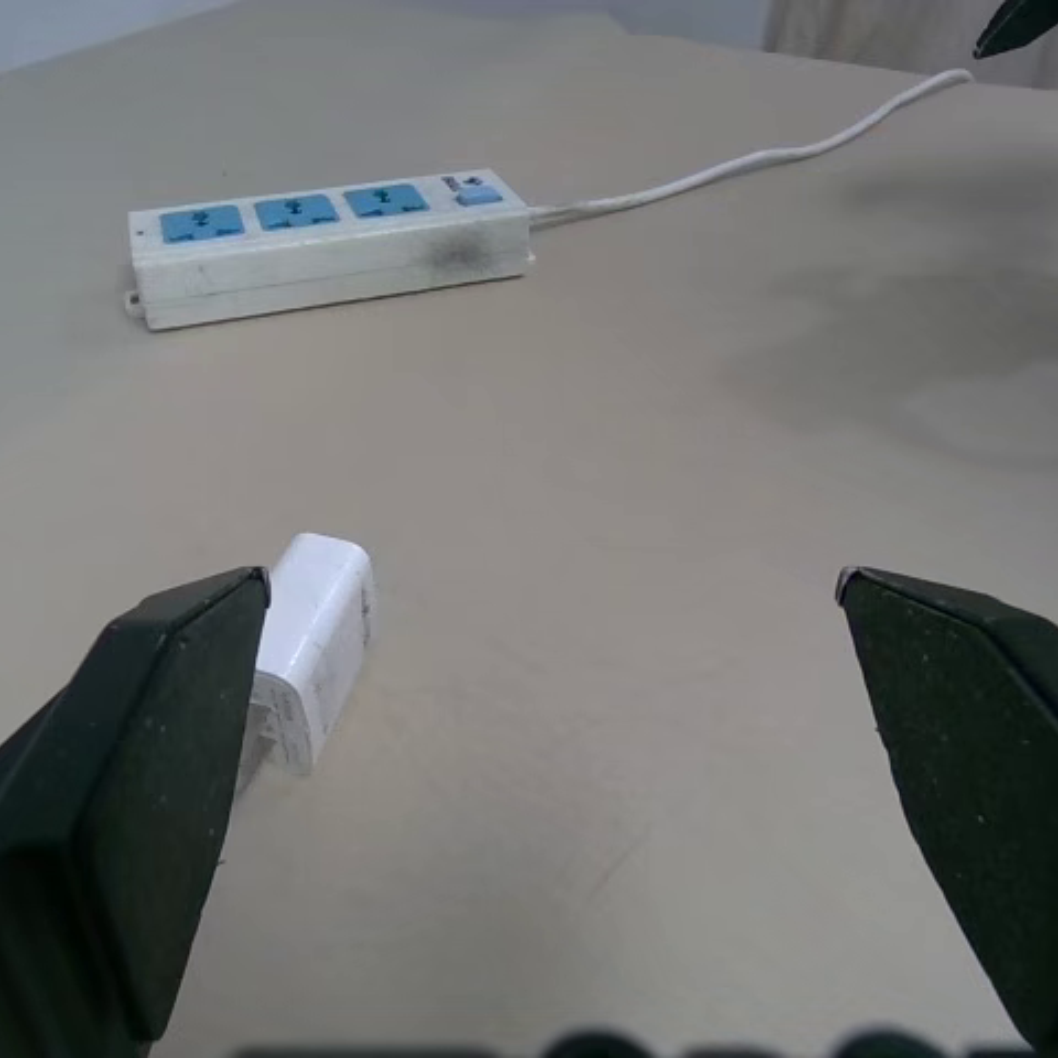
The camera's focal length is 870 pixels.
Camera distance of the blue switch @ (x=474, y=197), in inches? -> 15.5 in
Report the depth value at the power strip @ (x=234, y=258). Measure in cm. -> 36.0 cm
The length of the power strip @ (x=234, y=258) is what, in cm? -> 17.1 cm
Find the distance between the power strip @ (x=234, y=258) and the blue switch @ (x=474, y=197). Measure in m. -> 0.112 m
